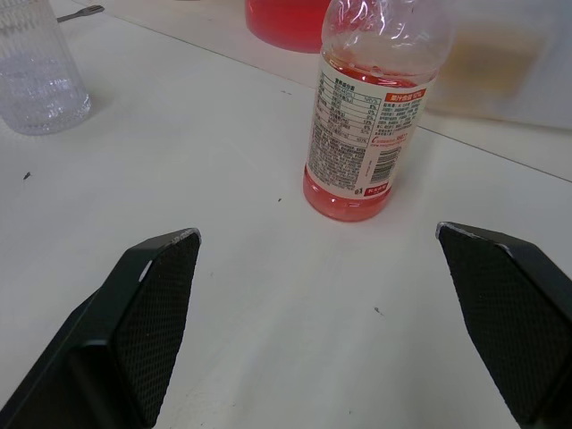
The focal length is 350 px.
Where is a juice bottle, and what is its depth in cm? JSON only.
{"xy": [386, 48], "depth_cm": 16.1}
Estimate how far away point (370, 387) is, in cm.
17.6
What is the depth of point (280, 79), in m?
0.358
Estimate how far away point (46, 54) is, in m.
0.251
